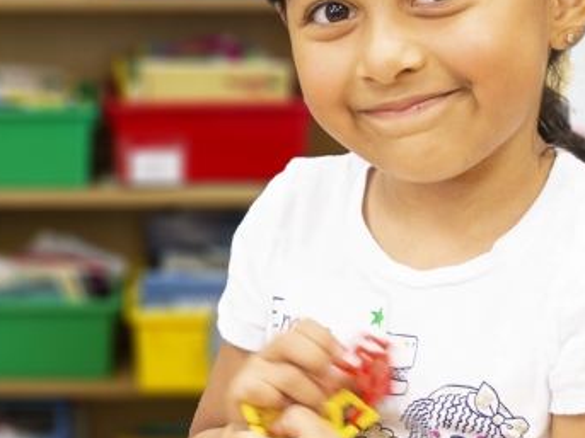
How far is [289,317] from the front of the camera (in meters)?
0.97

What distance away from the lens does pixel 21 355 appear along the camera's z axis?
9.36 ft

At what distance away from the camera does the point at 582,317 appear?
0.88 meters

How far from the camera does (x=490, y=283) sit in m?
0.91

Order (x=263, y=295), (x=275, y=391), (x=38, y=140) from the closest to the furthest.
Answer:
(x=275, y=391), (x=263, y=295), (x=38, y=140)

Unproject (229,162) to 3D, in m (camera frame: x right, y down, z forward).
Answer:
(-0.12, -0.11, 2.84)

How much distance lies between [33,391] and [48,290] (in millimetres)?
193

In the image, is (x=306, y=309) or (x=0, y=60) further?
(x=0, y=60)

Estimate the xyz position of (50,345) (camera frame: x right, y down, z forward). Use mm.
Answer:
(-462, 242, 2849)

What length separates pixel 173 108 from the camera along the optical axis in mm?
2779

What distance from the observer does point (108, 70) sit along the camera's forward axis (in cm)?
306

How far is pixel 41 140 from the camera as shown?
2788 millimetres

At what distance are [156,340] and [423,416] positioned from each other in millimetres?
1930

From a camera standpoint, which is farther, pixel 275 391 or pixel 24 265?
pixel 24 265

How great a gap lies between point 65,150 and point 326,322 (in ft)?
6.28

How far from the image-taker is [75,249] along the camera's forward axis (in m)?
3.00

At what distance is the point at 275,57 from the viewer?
9.96ft

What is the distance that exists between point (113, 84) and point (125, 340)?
20.6 inches

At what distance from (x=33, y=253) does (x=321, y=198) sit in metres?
2.03

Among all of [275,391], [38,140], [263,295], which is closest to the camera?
[275,391]

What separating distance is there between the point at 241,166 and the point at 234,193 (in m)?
0.07

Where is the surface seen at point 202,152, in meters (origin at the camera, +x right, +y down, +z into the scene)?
(-0.17, -0.13, 2.83)
